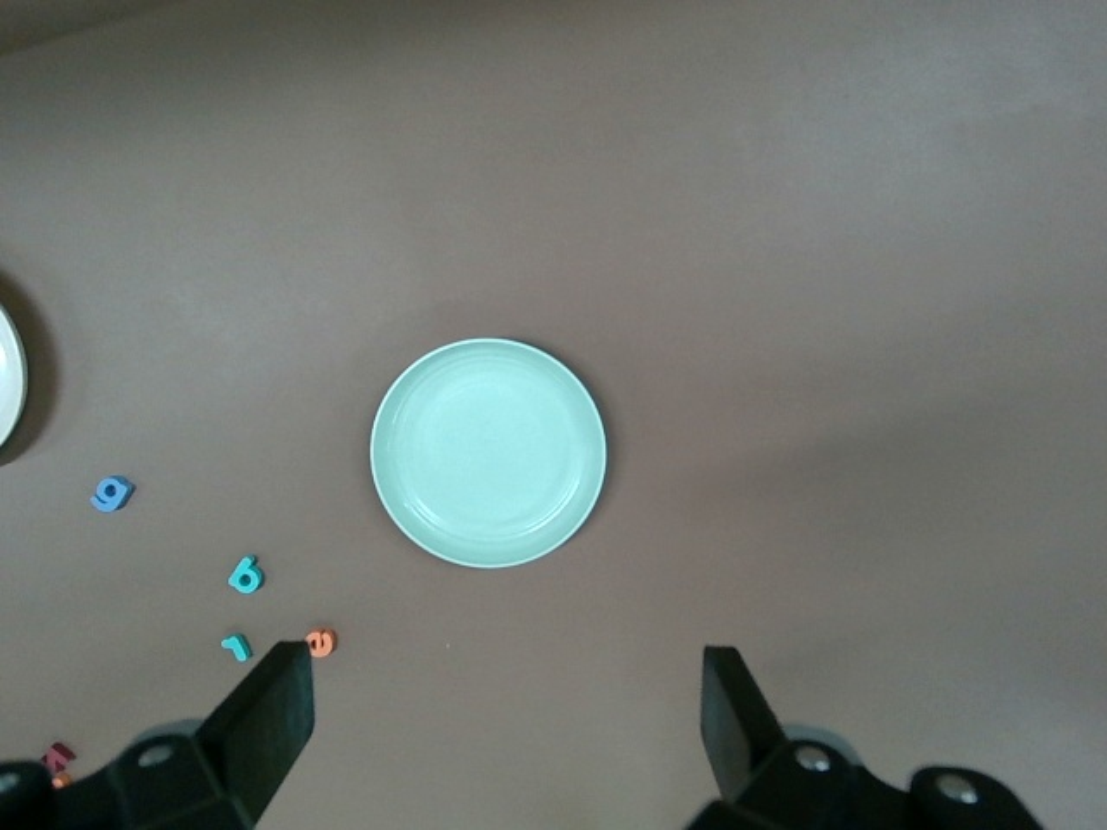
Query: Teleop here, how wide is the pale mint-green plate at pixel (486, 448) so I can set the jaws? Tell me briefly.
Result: Maybe 0.199 m.
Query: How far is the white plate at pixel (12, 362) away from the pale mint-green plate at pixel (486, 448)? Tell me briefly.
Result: Estimated: 0.403 m.
